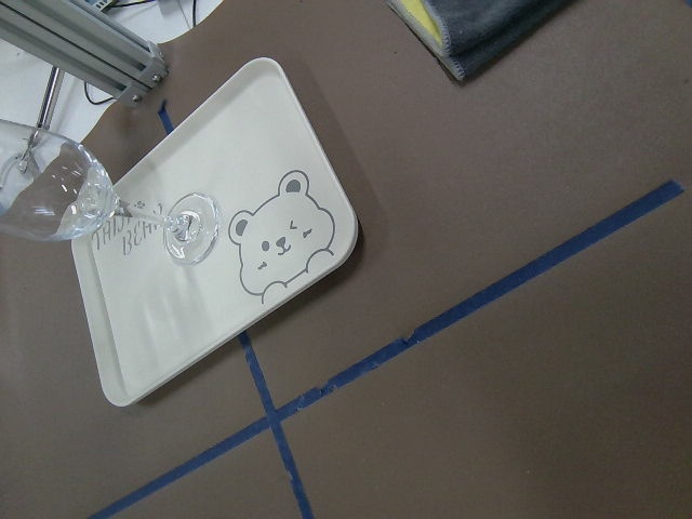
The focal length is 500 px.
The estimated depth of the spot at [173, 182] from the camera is 0.50 metres.
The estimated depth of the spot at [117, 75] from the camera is 0.51 metres.
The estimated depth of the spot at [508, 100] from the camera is 0.35 metres.
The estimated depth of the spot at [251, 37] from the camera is 0.48 metres.
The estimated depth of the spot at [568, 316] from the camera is 0.31 metres.
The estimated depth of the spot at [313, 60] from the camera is 0.44 metres.
